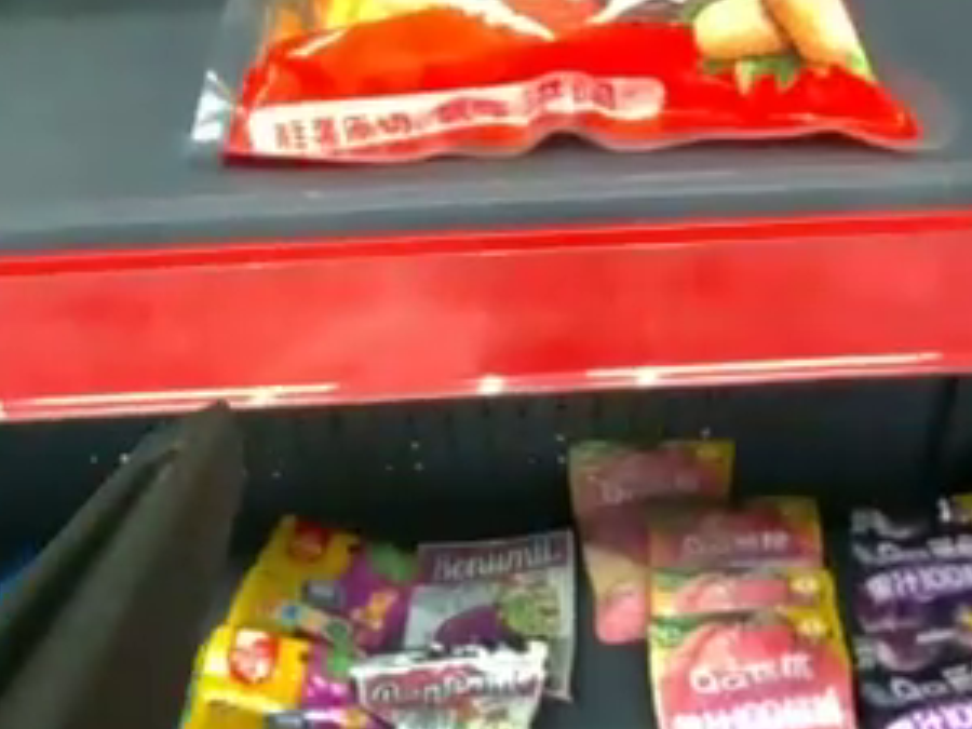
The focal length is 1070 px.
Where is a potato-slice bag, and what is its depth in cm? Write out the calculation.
Pixel: (549, 27)
Edges: (264, 29), (856, 29)
Size in pixels = 856 - 264 = 592 px
Physical size ≈ 15.3 cm
Depth = focal length × physical size / size in pixels = 1070 × 15.3 / 592 = 27.7 cm
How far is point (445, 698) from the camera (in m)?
0.60
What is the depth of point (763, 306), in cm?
26.2
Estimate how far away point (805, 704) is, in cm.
59.6
